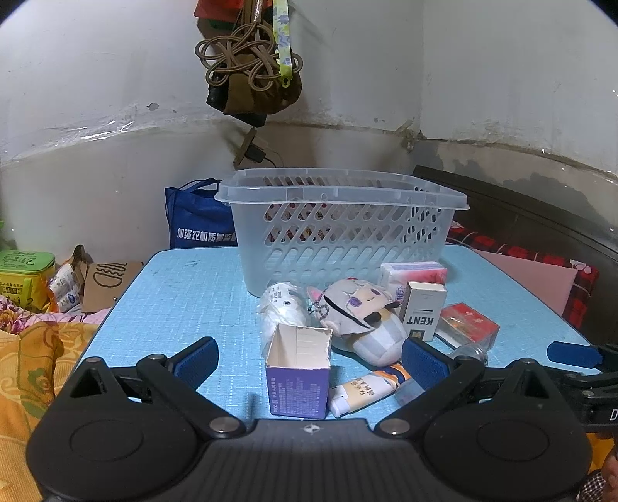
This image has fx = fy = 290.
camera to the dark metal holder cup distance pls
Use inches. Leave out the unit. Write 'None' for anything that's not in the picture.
None
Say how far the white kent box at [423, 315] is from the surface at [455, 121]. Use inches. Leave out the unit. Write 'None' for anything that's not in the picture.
48.6
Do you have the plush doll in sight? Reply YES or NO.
YES
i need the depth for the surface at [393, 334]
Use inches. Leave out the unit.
8.4
